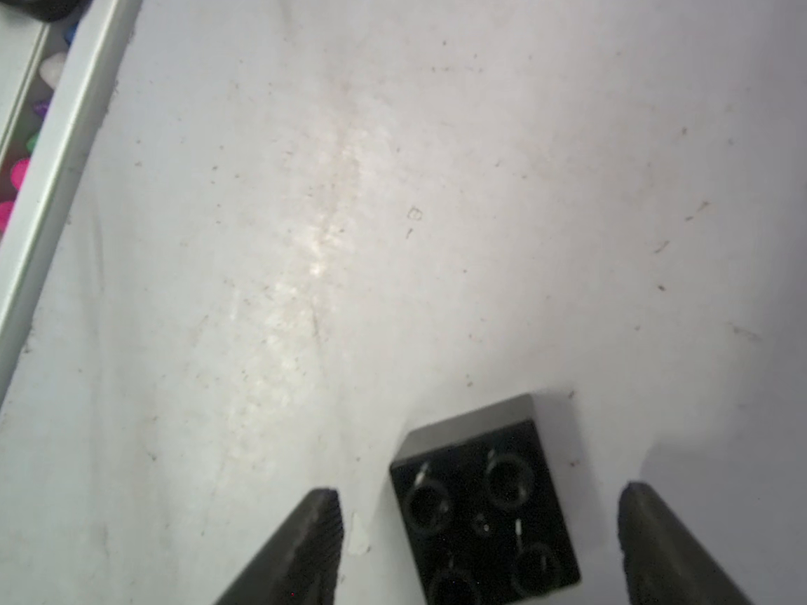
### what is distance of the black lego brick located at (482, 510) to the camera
4 in

